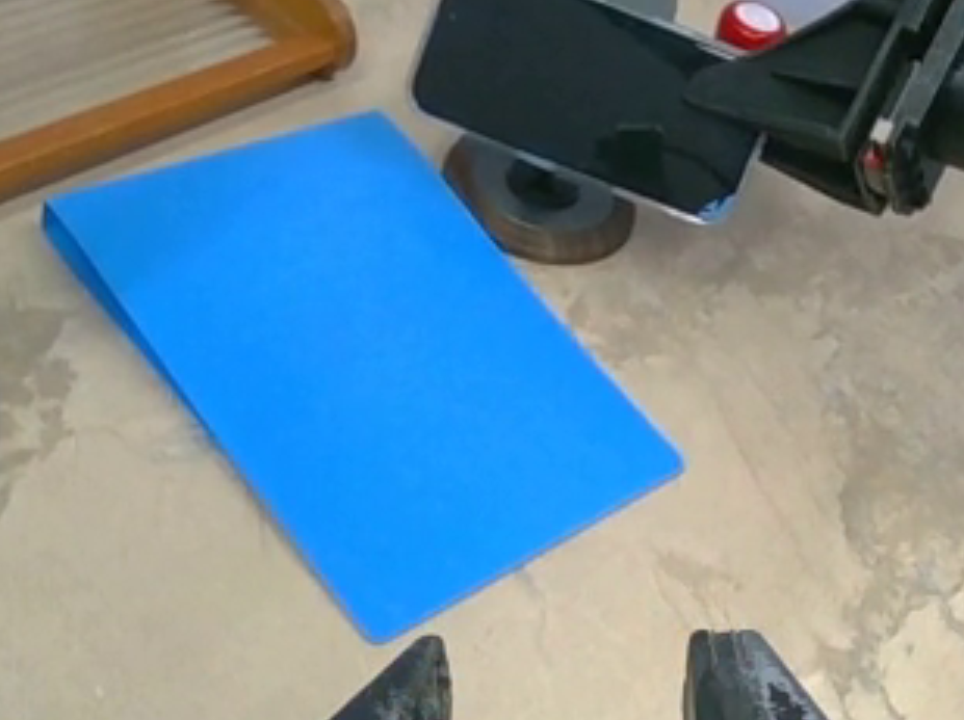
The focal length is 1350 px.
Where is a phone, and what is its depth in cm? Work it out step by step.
Position in the image: (550, 73)
Edge pixels: (429, 29), (756, 151)
Apparent size = √((756 − 429)² + (151 − 29)²) = 349 px
Actual size ≈ 14.6 cm
Distance from the camera = focal length × actual size ÷ apparent size = 1350 × 14.6 ÷ 349 = 56.5 cm
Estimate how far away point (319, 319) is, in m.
0.54
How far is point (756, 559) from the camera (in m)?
0.54
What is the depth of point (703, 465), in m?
0.56
